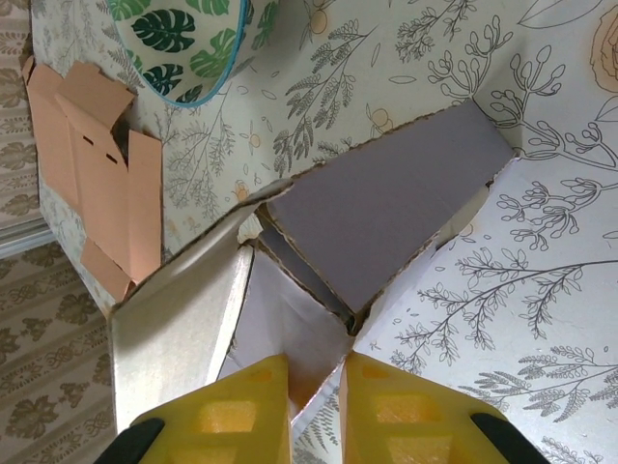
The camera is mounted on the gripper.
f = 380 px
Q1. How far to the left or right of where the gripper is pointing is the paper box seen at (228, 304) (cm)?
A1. Left 2.2 cm.

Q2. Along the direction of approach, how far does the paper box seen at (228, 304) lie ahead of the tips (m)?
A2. Approx. 0.007 m.

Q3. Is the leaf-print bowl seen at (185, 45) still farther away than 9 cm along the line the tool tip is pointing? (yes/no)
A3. Yes.

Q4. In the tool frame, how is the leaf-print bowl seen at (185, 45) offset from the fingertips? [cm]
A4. Left 7.8 cm, then up 7.8 cm, then forward 19.0 cm.

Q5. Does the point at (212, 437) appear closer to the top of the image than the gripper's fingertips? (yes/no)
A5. No.

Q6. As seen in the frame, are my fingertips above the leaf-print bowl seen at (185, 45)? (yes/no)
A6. No.

